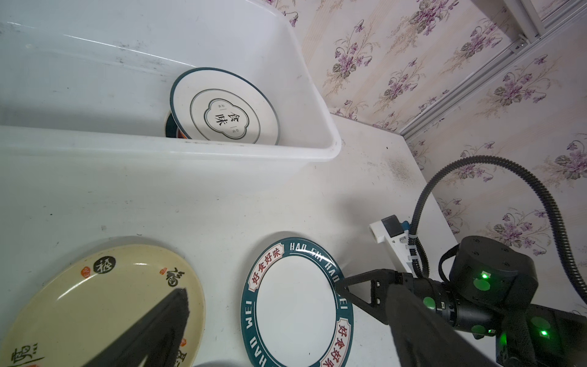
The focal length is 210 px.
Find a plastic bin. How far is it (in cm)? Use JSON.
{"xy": [94, 60], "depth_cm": 31.9}
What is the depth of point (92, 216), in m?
0.235
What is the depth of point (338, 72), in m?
0.552
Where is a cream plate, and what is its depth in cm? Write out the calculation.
Position in the image: (221, 109)
Edges: (170, 101), (273, 108)
Apparent size = sqrt((273 - 170)**2 + (108 - 101)**2) = 103 px
Real size ~ 17.4 cm
Distance = focal length * real size / apparent size = 210 * 17.4 / 103 = 35.5 cm
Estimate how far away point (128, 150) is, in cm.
14.8
